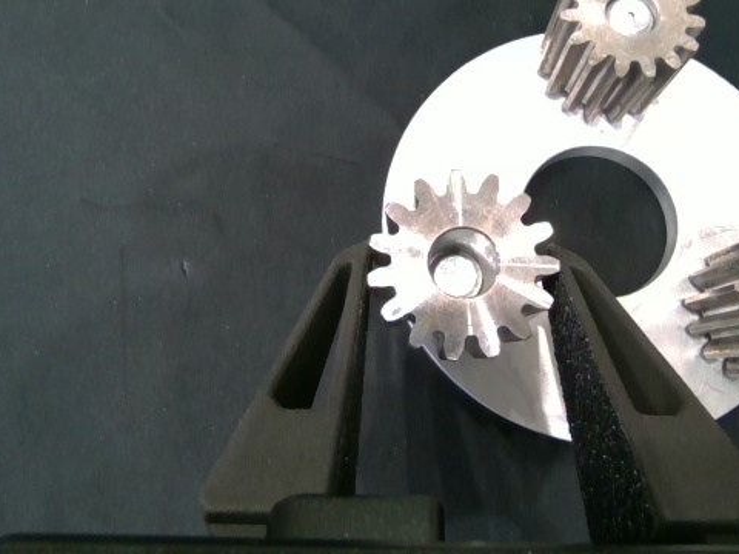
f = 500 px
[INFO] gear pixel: x=461, y=266
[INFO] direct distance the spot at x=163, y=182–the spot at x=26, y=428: 88 millimeters.
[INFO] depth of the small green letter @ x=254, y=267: No small green letter visible.
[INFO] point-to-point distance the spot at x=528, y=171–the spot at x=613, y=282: 46 millimeters.
